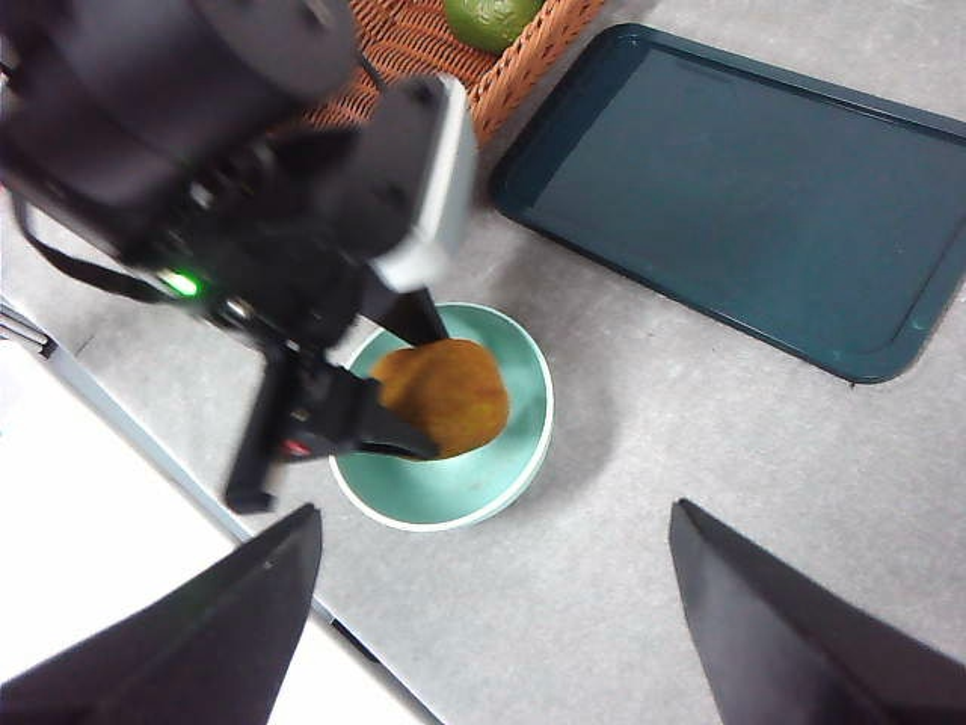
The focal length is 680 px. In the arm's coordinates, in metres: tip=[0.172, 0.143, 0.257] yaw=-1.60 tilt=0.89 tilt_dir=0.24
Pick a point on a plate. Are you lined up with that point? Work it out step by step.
Plate: at (725, 198)
Spot straight below the gripper: (646, 641)
Offset right in the image ~ 0.070 m
Offset up in the image ~ 0.238 m
Image right, in the arm's axes = (cos(yaw), sin(yaw)) = (cos(-1.60), sin(-1.60)) = (-0.029, -1.000)
Image up, in the arm's axes = (-sin(yaw), cos(yaw)) = (1.000, -0.029)
Move = offset right * image right + offset up * image up = 0.070 * (-0.029, -1.000) + 0.238 * (1.000, -0.029) = (0.236, -0.077) m
Target = tip + move = (0.172, 0.143) + (0.236, -0.077) = (0.408, 0.066) m
Distance to move = sqrt(0.236**2 + (-0.077)**2) = 0.248 m
Lined up (within 0.02 m)? 0.248 >= 0.02, so no
